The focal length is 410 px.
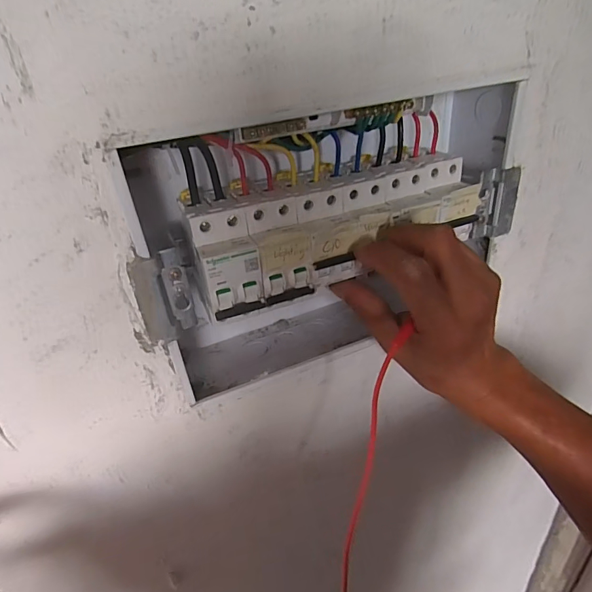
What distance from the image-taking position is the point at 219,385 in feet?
1.06

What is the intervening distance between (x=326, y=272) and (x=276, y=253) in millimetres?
43

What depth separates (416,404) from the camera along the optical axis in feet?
1.33

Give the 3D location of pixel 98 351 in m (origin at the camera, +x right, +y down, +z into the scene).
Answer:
(-0.121, 0.034, 0.252)

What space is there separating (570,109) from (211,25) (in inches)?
11.26

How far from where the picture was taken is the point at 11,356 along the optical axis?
23.1cm

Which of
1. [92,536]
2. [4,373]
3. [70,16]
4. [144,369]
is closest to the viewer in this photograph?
[70,16]

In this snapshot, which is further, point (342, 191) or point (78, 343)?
point (342, 191)

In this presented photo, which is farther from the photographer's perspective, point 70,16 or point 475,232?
point 475,232

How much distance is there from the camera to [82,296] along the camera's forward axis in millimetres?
233

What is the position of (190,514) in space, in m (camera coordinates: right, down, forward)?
(-0.091, 0.189, 0.357)

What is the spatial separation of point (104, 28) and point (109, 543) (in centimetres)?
35.1

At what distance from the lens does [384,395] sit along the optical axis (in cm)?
40.3

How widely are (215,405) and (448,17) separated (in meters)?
0.30

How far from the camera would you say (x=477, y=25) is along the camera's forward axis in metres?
0.26

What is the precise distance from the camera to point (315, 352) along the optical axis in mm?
351

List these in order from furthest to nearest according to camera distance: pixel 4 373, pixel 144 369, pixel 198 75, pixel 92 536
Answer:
pixel 92 536, pixel 144 369, pixel 4 373, pixel 198 75

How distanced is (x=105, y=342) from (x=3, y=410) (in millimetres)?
69

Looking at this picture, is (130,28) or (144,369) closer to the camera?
(130,28)

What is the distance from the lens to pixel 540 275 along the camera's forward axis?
1.332 ft

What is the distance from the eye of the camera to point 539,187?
1.147 ft

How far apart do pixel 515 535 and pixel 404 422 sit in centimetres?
48.3

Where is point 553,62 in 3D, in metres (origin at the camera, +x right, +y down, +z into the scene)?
(0.185, -0.167, 0.296)
